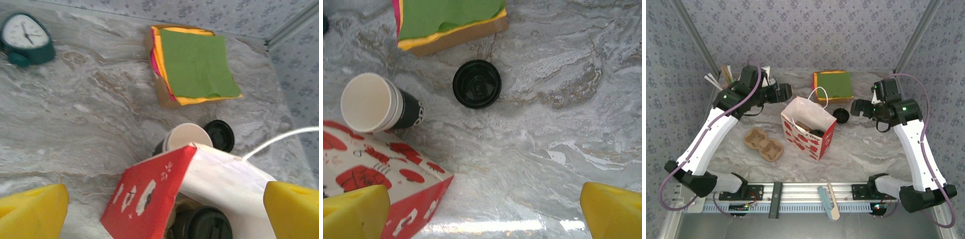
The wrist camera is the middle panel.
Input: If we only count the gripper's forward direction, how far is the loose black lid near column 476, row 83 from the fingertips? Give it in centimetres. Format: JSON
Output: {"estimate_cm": 29.3}
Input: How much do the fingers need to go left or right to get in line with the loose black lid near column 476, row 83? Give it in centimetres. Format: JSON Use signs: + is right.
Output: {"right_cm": -1.3}
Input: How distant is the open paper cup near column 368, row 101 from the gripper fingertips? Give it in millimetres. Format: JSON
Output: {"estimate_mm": 277}
